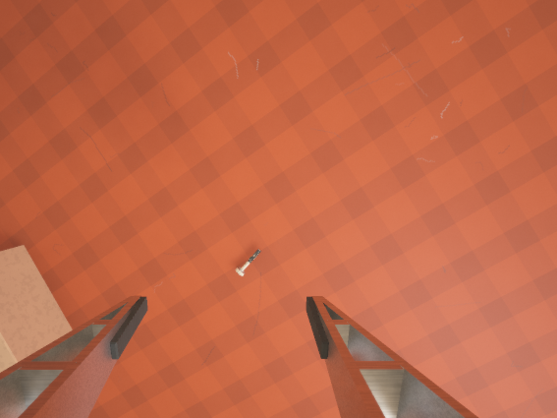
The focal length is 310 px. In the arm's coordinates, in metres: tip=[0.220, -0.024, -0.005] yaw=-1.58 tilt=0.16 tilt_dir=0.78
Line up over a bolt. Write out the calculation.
Bolt: at (247, 263)
Going straight down, the gripper lands at: (251, 249)
Offset right in the image ≈ -0.003 m
Offset up in the image ≈ -0.009 m
Image right, in the arm's axes = (cos(yaw), sin(yaw)) = (cos(-1.58), sin(-1.58)) = (-0.009, -1.000)
Image up, in the arm's axes = (-sin(yaw), cos(yaw)) = (1.000, -0.009)
Move = offset right × image right + offset up × image up = -0.003 × (-0.009, -1.000) + (-0.009) × (1.000, -0.009) = (-0.009, 0.003) m
New position = tip + move = (0.220, -0.024) + (-0.009, 0.003) = (0.211, -0.021) m
Length of the move = √((-0.009)² + 0.003²) = 0.009 m
Already lined up (within 0.02 m)? 0.009 < 0.02, so yes
